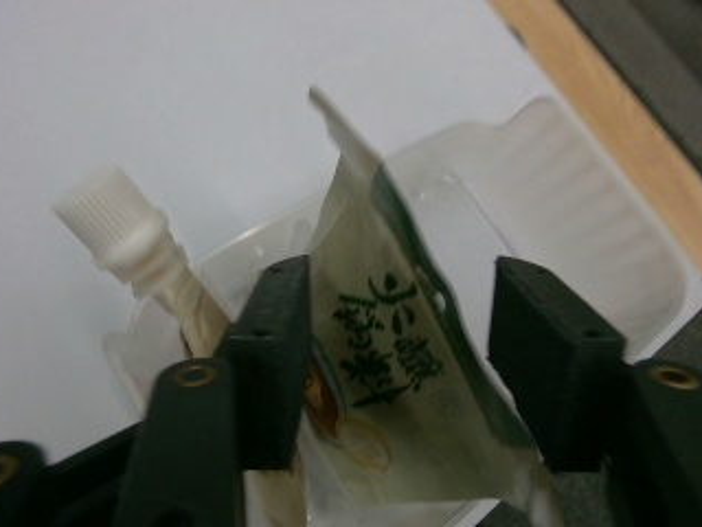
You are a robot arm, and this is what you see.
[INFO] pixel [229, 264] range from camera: 0.27 m
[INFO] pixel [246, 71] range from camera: 0.31 m
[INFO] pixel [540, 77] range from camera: 0.36 m
